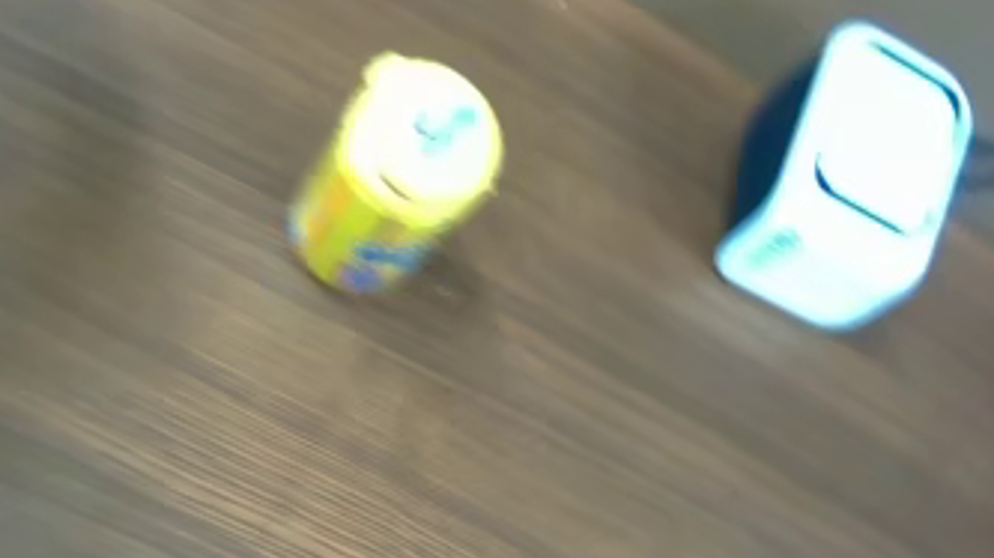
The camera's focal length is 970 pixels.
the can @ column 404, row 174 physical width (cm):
5.9
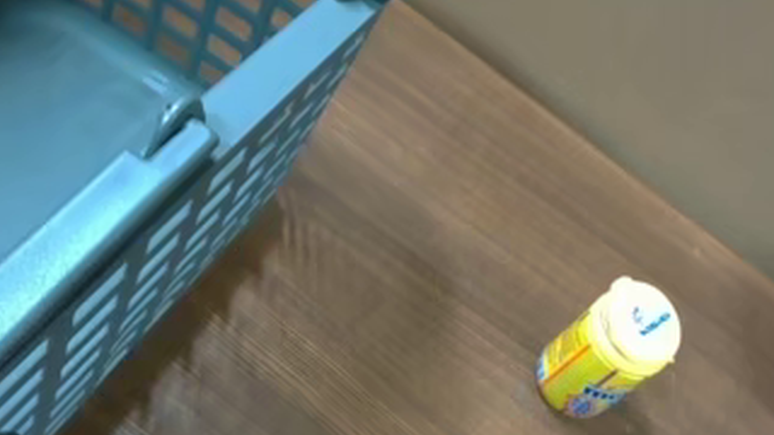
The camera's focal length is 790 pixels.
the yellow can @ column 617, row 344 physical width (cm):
5.2
